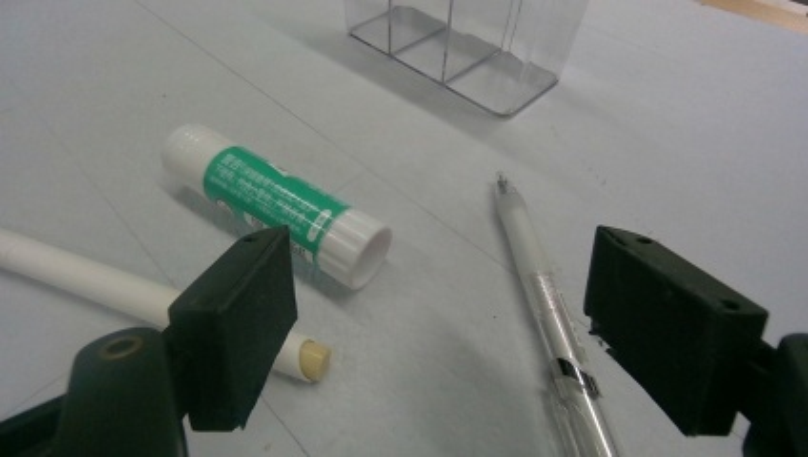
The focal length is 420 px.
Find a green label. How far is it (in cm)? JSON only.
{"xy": [250, 187], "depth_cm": 15.0}
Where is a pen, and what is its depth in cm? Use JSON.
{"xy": [582, 423], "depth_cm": 11.9}
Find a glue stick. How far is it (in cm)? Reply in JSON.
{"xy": [340, 238], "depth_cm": 13.6}
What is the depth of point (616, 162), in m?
0.198
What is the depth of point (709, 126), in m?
0.218
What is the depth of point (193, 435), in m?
0.108
